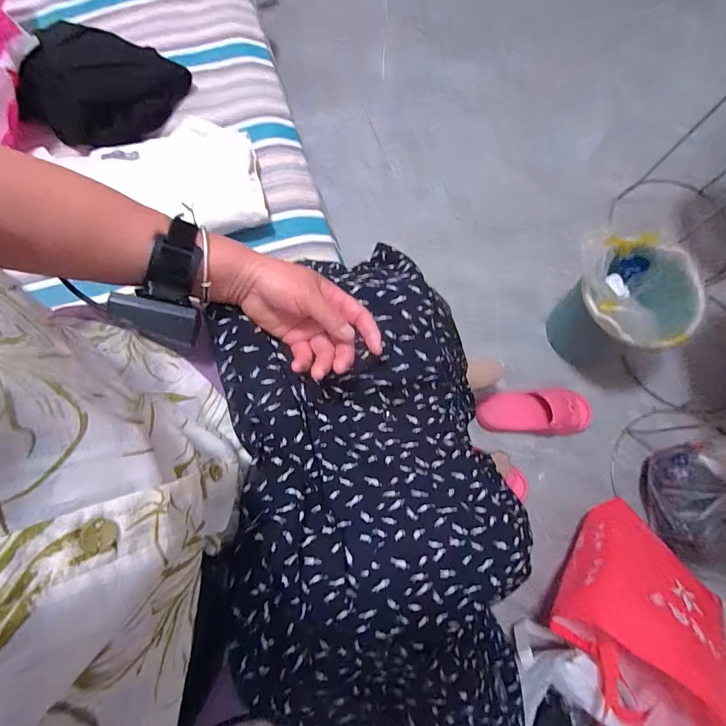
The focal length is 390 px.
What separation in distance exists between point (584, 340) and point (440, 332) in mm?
746

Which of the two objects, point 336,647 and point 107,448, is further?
point 336,647

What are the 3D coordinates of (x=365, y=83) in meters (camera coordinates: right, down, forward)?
(0.009, -1.030, 1.426)

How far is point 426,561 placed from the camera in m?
0.355

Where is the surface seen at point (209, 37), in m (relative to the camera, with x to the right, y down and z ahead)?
(-0.247, -0.524, 0.623)

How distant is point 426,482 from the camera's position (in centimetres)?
38.2

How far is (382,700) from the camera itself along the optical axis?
1.206 ft

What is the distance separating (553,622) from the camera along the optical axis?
27.09 inches

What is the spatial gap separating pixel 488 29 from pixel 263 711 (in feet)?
6.816

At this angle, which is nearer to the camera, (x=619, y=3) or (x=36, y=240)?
(x=36, y=240)

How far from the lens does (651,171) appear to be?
121.6 centimetres

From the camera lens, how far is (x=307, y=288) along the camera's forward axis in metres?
0.352

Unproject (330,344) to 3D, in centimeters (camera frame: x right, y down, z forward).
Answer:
(-3.1, -1.8, 37.8)

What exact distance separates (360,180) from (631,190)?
865 mm

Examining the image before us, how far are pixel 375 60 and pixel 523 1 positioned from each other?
647mm

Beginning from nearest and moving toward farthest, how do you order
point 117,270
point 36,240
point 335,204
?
point 36,240, point 117,270, point 335,204

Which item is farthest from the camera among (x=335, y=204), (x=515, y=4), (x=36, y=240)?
(x=515, y=4)

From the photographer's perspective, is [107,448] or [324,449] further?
[324,449]

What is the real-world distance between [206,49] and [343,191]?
0.625m

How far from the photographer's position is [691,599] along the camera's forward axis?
717 millimetres

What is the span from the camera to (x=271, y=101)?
1.970ft

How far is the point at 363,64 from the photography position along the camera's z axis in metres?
1.426

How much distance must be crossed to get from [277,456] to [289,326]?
0.123 metres
